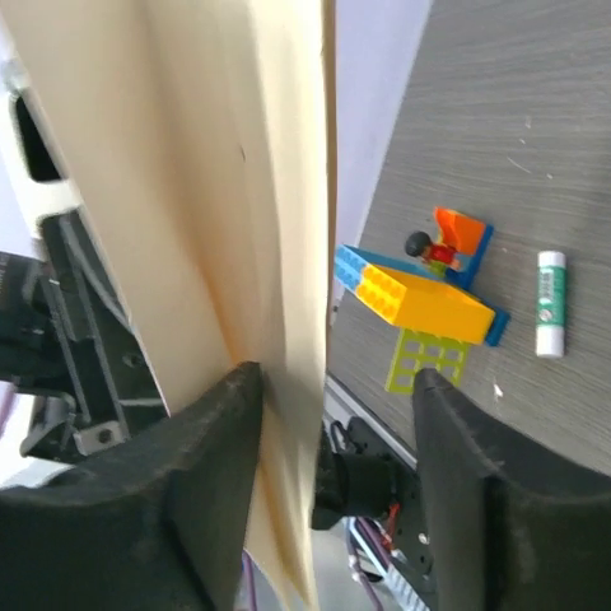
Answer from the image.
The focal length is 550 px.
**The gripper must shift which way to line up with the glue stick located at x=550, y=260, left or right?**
Right

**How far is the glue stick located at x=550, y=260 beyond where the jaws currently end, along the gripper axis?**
8.8 inches

